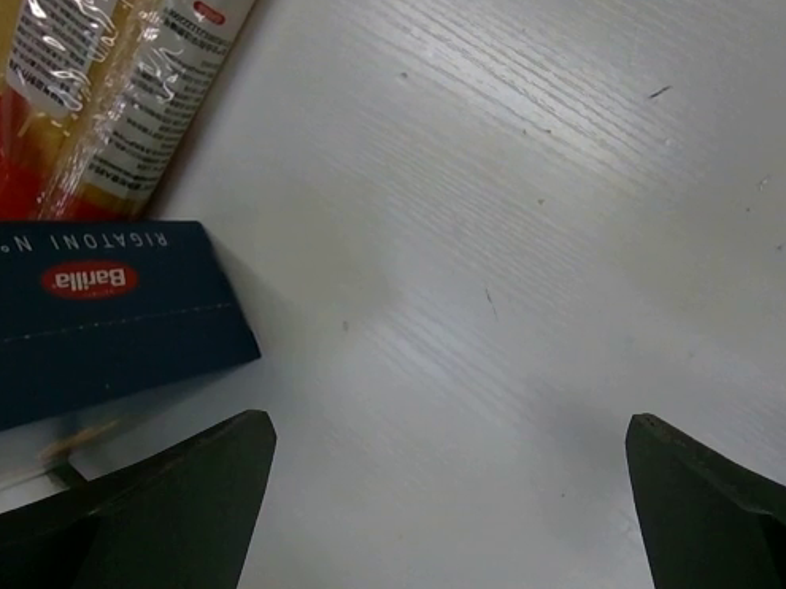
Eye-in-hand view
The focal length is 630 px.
> How deep is the carton at [75, 327] relative to the fingertips, in the gripper's pointing direction?
That'd be 2.8 inches.
> Please tell me the depth of the spaghetti pack at [110, 59] as seen from the camera.
The camera is 10.3 inches from the spaghetti pack at [110, 59].
> Looking at the gripper, is the carton at [75, 327] off to its left or its right?
Left, that's it.
> How much left-right adjustment before the fingers are lined up with the spaghetti pack at [110, 59]?
About 5.9 inches to the left, I think.
